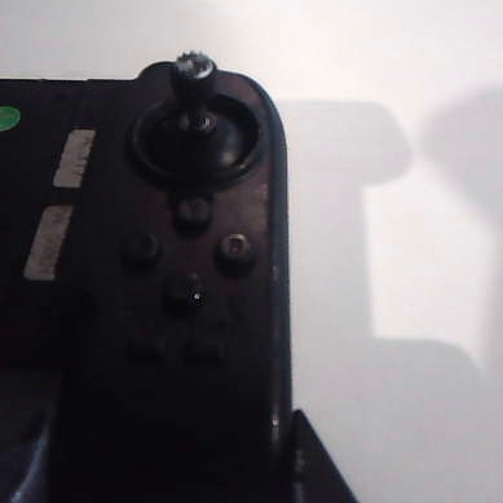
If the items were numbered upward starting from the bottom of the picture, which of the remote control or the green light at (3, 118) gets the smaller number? the remote control
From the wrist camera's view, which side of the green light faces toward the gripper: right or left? right
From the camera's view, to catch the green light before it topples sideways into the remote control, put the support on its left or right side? right
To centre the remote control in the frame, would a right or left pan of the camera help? left
